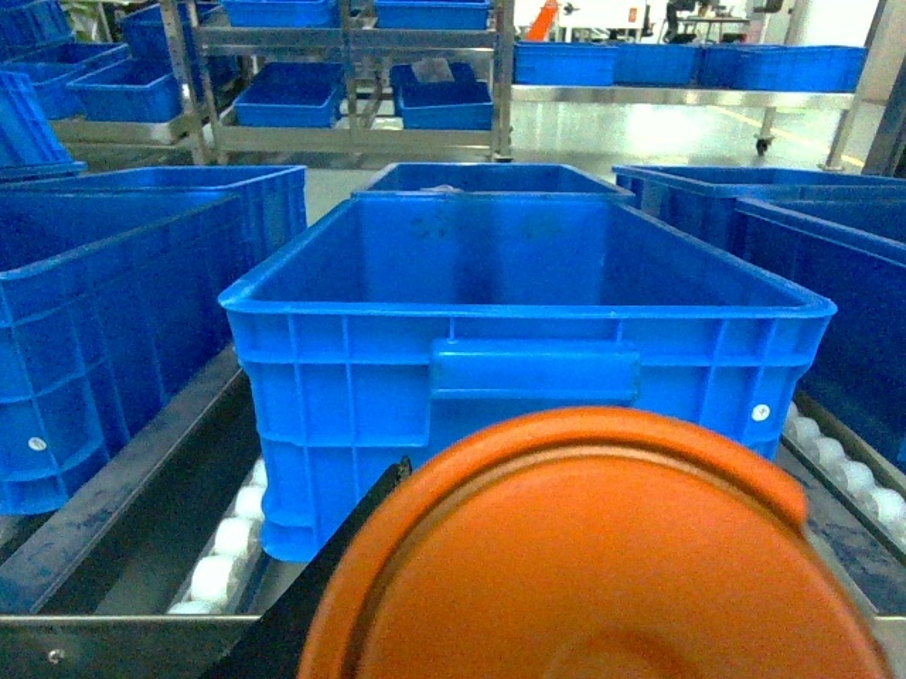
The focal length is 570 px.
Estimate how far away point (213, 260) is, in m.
0.624
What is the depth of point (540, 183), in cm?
109.9
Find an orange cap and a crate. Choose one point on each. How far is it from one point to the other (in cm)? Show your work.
Orange cap: pixel (599, 543), depth: about 8.8 cm
Crate: pixel (422, 318), depth: about 28.0 cm
Difference across the image: about 6.2 cm
Depth difference = 28.0 - 8.8 = 19.2 cm
Total distance = sqrt(difference across the image^2 + depth difference^2) = sqrt(6.2^2 + 19.2^2) = 20.2 cm
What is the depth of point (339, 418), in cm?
30.4
